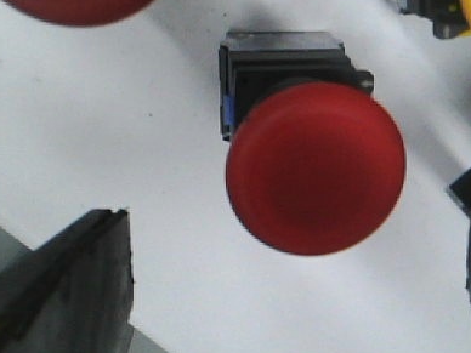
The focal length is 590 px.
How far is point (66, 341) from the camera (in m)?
0.086
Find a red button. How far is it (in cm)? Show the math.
Pixel: (316, 165)
Edge pixels: (226, 168), (404, 168)
Size in the image = 404 − 226 = 178 px
Physical size ≈ 3.8 cm
Depth = focal length × physical size ÷ size in the image = 590 × 3.8 ÷ 178 = 12.6 cm
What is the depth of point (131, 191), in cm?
19.8
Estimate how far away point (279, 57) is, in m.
0.150
